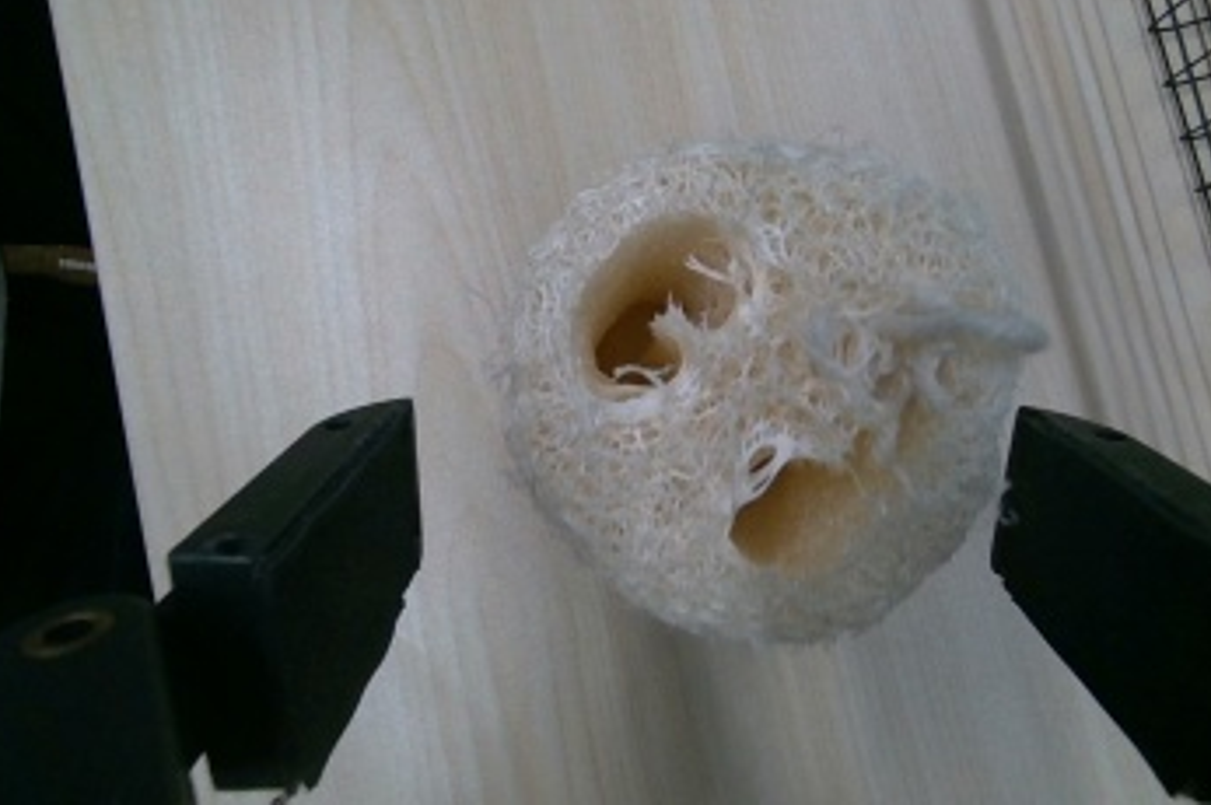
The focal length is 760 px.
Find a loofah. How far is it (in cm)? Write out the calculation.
Position in the image: (775, 337)
Edges: (516, 316), (1000, 457)
Apparent span = √((1000 - 516)² + (457 - 316)²) = 504 px
True span ≈ 6.0 cm
Depth = focal length · true span / apparent span = 760 · 6.0 / 504 = 9.0 cm
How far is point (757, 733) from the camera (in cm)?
16.0
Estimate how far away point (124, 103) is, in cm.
17.3
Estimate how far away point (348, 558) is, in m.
0.078
